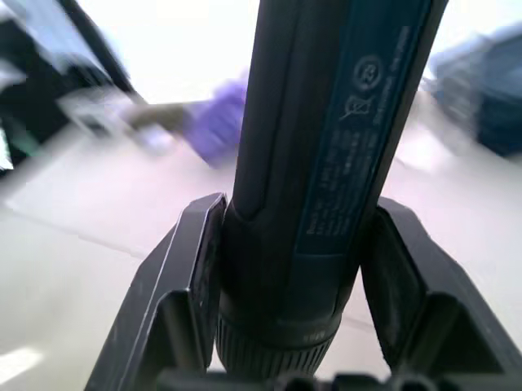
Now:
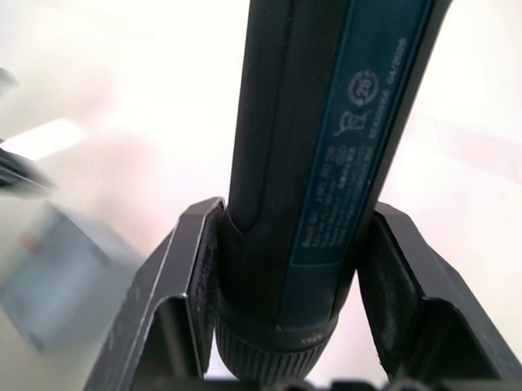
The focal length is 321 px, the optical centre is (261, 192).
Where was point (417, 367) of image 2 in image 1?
on the gripper
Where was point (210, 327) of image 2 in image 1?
on the gripper
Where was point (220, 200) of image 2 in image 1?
on the gripper
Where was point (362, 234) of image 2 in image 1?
on the gripper
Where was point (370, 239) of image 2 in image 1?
on the gripper
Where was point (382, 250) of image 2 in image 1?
on the gripper
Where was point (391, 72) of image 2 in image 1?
on the gripper
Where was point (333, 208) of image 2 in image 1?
on the gripper
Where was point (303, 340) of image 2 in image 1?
on the gripper
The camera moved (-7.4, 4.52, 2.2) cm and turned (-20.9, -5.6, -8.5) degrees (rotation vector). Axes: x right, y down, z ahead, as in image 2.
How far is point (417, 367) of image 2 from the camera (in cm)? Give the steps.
In image 1: it moves with the camera, so can't triangulate
Estimated depth ~ 6.2 cm
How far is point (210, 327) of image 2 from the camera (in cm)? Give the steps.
In image 1: it moves with the camera, so can't triangulate
Estimated depth ~ 7.2 cm
